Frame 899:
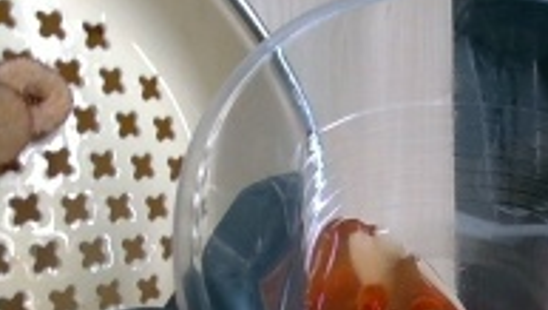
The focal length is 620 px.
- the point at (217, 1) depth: 6.3 inches
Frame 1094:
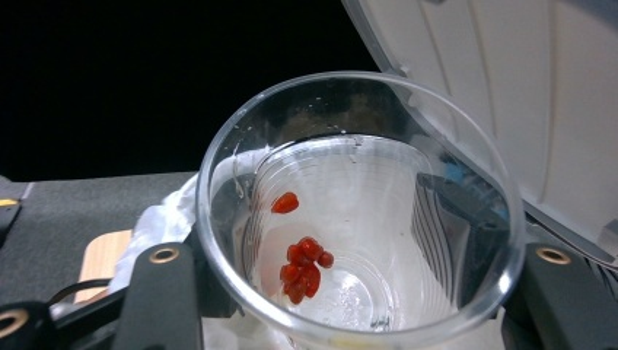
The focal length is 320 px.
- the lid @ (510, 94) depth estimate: 6.0 inches
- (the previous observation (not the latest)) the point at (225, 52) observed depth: 6.6 inches
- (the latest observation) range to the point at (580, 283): 2.4 inches
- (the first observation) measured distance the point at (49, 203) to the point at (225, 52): 2.2 inches
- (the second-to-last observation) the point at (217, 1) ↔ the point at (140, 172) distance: 1.9 inches
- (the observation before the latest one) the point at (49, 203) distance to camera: 5.8 inches
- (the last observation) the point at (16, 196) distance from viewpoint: 50.8 inches
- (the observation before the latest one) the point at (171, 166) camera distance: 6.8 inches
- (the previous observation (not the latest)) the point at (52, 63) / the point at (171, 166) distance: 1.6 inches
